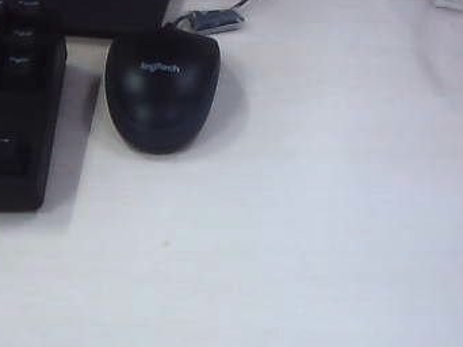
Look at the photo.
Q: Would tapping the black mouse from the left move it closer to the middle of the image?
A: yes
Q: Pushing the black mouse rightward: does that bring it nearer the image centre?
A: yes
